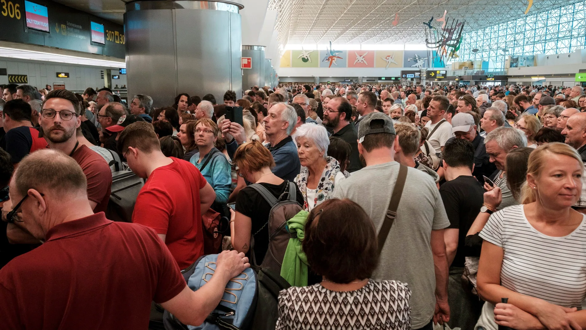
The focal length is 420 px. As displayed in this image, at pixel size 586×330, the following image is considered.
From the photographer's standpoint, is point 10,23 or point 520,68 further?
point 520,68

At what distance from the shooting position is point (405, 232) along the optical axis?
2.12 metres

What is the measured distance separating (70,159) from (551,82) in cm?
3220

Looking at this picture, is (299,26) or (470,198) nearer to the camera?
(470,198)

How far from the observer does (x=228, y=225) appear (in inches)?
120

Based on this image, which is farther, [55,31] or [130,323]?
[55,31]

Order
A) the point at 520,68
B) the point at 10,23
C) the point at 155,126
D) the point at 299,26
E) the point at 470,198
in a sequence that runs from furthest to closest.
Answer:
the point at 299,26 > the point at 520,68 > the point at 10,23 > the point at 155,126 > the point at 470,198

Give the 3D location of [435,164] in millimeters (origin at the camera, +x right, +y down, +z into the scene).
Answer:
(1534, -7, 4504)

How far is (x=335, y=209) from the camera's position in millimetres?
1759

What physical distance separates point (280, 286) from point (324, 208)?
0.56 metres

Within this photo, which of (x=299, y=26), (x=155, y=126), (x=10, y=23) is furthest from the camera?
(x=299, y=26)

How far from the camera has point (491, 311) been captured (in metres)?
2.31

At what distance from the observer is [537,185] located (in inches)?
83.2

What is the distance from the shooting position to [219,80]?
30.2ft

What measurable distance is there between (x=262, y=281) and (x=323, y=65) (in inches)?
2174

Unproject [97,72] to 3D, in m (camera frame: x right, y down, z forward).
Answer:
(-11.22, -5.31, 23.94)

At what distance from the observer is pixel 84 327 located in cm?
149

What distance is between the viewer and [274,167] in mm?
3689

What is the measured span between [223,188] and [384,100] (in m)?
6.18

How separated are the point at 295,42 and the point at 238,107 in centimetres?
5819

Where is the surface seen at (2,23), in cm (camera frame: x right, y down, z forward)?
(-559, -272, 803)

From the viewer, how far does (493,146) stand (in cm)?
371

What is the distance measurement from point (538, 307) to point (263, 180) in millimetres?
1698
